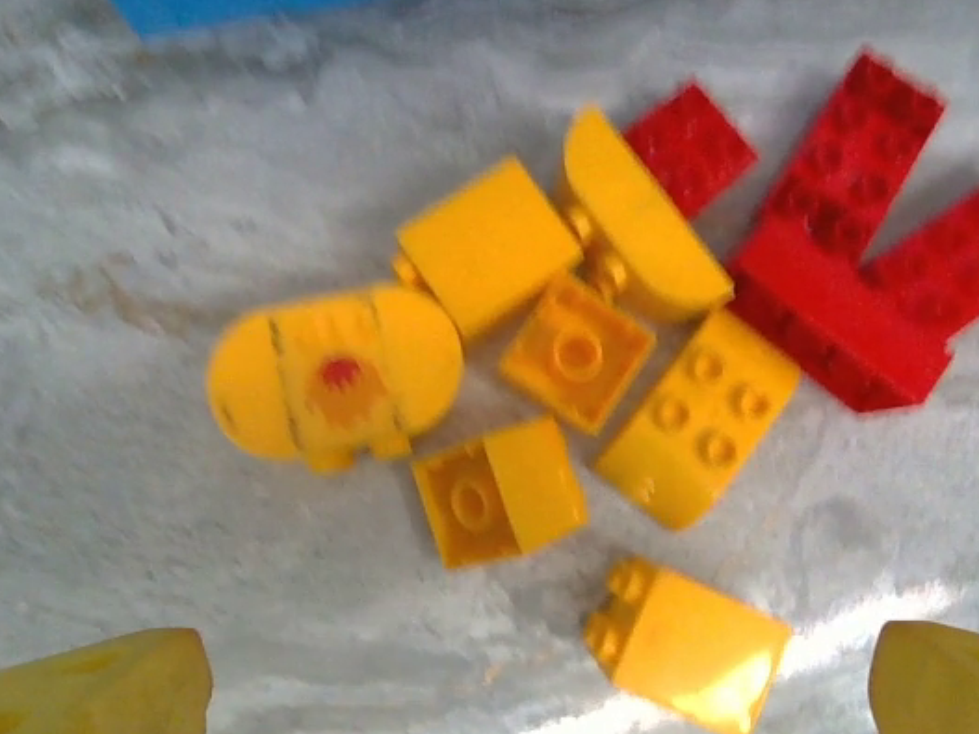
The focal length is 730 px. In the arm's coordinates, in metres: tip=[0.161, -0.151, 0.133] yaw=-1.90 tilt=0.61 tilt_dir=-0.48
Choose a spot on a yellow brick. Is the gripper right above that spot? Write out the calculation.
Yellow brick: at (691, 435)
Going straight down, the gripper lands at: (493, 576)
Offset right in the picture: about 0.053 m
Offset up in the picture: about 0.038 m
Picture right, in the arm's axes = (cos(yaw), sin(yaw)) = (cos(-1.90), sin(-1.90)) = (-0.323, -0.946)
Picture up, in the arm's axes = (-sin(yaw), cos(yaw)) = (0.946, -0.323)
Move = offset right * picture right + offset up * picture up = 0.053 * (-0.323, -0.946) + 0.038 * (0.946, -0.323) = (0.019, -0.062) m
Target = tip + move = (0.161, -0.151) + (0.019, -0.062) = (0.180, -0.213) m
Length of the move = sqrt(0.019^2 + (-0.062)^2) = 0.065 m
Lined up (within 0.02 m)? 0.065 >= 0.02, so no
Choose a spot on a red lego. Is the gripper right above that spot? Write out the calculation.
Red lego: at (688, 144)
Going straight down, the gripper lands at: (493, 576)
Offset right in the picture: about 0.054 m
Offset up in the picture: about 0.122 m
Picture right, in the arm's axes = (cos(yaw), sin(yaw)) = (cos(-1.90), sin(-1.90)) = (-0.323, -0.946)
Picture up, in the arm's axes = (-sin(yaw), cos(yaw)) = (0.946, -0.323)
Move = offset right * picture right + offset up * picture up = 0.054 * (-0.323, -0.946) + 0.122 * (0.946, -0.323) = (0.098, -0.090) m
Target = tip + move = (0.161, -0.151) + (0.098, -0.090) = (0.259, -0.241) m
Length of the move = sqrt(0.098^2 + (-0.090)^2) = 0.133 m
Lined up (within 0.02 m)? 0.133 >= 0.02, so no
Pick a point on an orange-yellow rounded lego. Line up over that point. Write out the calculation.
Orange-yellow rounded lego: at (320, 380)
Going straight down, the gripper lands at: (493, 576)
Offset right in the picture: about -0.045 m
Offset up in the picture: about 0.050 m
Picture right, in the arm's axes = (cos(yaw), sin(yaw)) = (cos(-1.90), sin(-1.90)) = (-0.323, -0.946)
Picture up, in the arm's axes = (-sin(yaw), cos(yaw)) = (0.946, -0.323)
Move = offset right * picture right + offset up * picture up = -0.045 * (-0.323, -0.946) + 0.050 * (0.946, -0.323) = (0.062, 0.026) m
Target = tip + move = (0.161, -0.151) + (0.062, 0.026) = (0.223, -0.125) m
Length of the move = sqrt(0.062^2 + 0.026^2) = 0.067 m
Already lined up (within 0.02 m)? 0.067 >= 0.02, so no
